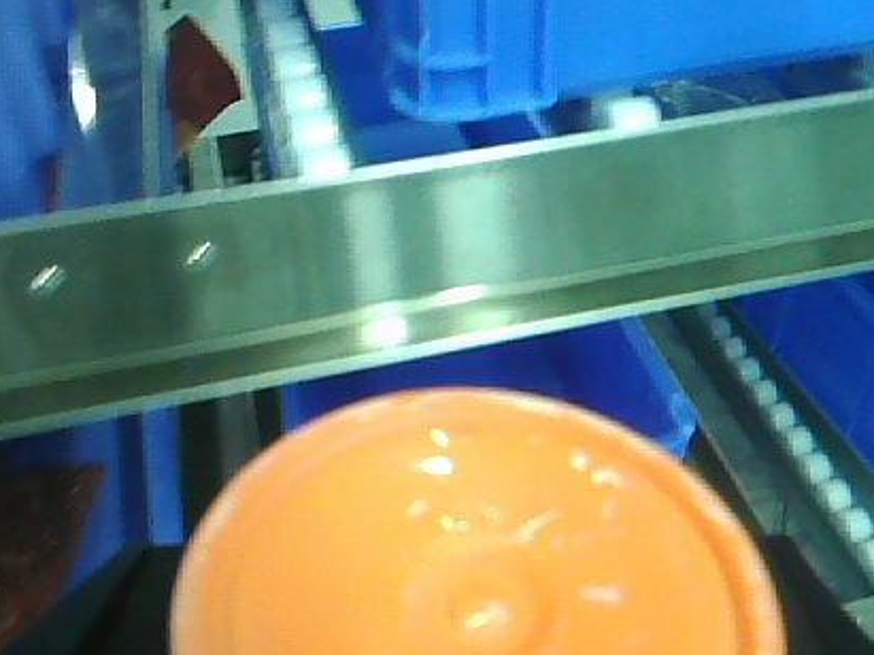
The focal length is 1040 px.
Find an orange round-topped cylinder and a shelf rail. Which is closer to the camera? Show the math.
Orange round-topped cylinder: pixel (477, 590), depth ~ 8.5 cm
Shelf rail: pixel (530, 252), depth ~ 45.9 cm
Comparison: 8.5 < 45.9
Answer: orange round-topped cylinder
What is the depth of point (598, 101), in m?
0.531
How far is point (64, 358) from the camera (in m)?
0.417
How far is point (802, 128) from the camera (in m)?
0.457
